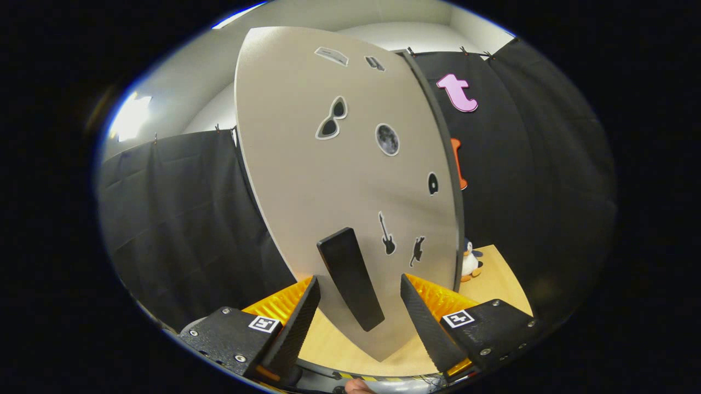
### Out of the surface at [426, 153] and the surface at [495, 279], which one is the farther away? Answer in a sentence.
The surface at [495, 279] is farther.

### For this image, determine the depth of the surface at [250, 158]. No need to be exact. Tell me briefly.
11 centimeters or so.

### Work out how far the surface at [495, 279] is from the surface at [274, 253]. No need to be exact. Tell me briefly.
Straight line: 129 centimeters.

